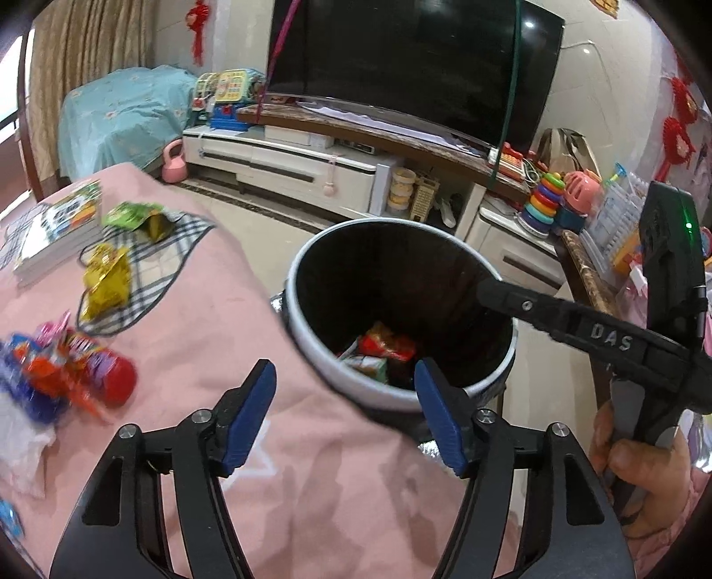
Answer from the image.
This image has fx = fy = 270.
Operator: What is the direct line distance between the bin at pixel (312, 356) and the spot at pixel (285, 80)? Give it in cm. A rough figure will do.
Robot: Looks like 138 cm.
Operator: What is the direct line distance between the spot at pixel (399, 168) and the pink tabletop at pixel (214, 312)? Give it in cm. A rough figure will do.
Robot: Looks like 97 cm.
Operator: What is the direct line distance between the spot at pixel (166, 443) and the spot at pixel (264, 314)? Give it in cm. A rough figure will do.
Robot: Looks like 15 cm.
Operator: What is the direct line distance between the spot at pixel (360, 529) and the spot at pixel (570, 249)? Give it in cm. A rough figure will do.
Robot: Looks like 73 cm.
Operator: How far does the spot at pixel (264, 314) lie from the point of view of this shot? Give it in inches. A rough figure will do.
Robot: About 8 in.
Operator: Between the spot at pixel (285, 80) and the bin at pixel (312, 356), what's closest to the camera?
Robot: The bin at pixel (312, 356) is closer.
